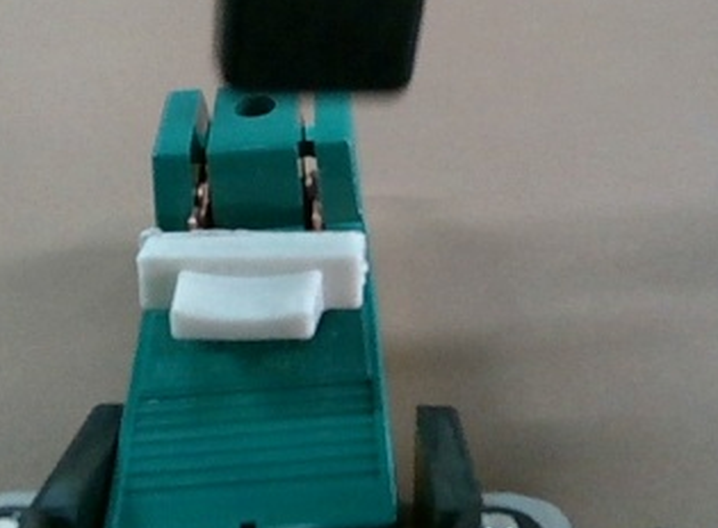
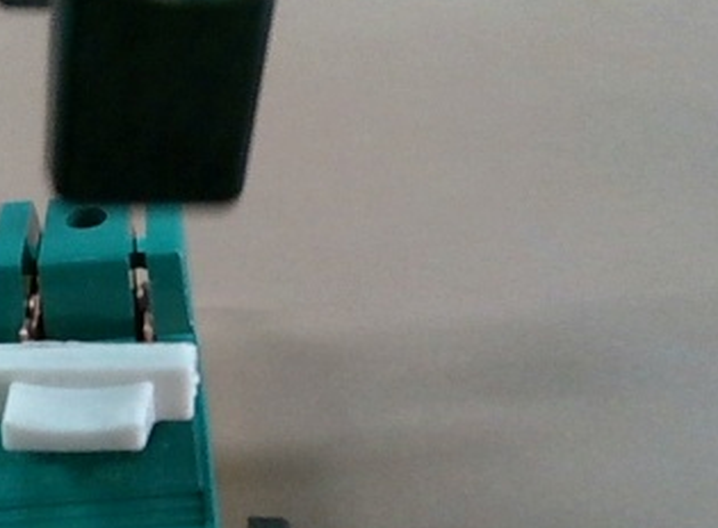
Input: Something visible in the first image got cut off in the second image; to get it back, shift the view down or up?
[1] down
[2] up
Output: [1] down
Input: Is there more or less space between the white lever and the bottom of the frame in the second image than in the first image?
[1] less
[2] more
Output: [1] less
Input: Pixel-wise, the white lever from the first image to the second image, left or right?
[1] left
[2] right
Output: [1] left
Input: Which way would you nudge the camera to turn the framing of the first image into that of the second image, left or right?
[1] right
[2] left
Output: [1] right
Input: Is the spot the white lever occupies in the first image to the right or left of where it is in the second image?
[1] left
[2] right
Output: [2] right
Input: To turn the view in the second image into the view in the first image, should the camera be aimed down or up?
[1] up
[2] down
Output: [2] down
